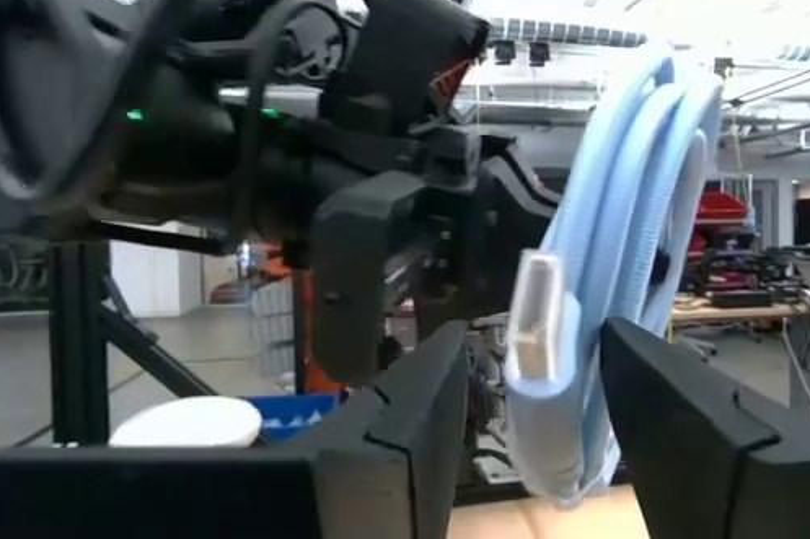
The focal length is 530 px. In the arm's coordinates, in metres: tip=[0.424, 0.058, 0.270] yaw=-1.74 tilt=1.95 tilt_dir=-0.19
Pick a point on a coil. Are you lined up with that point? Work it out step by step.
Coil: at (618, 230)
Where the gripper would land, going straight down: (541, 470)
Error right in the image ≈ 0.016 m
Error up in the image ≈ -0.009 m (measured in the arm's xy plane; from this camera angle, the point appears above the landing spot)
Image right, in the arm's axes = (cos(yaw), sin(yaw)) = (cos(-1.74), sin(-1.74)) = (-0.168, -0.986)
Image up, in the arm's axes = (-sin(yaw), cos(yaw)) = (0.986, -0.168)
Move = error right × image right + error up × image up = 0.016 × (-0.168, -0.986) + (-0.009) × (0.986, -0.168) = (-0.012, -0.014) m
Goal = tip + move = (0.424, 0.058) + (-0.012, -0.014) = (0.412, 0.044) m
Distance to move = √((-0.012)² + (-0.014)²) = 0.018 m
Lined up (within 0.02 m)? 0.018 < 0.02, so yes
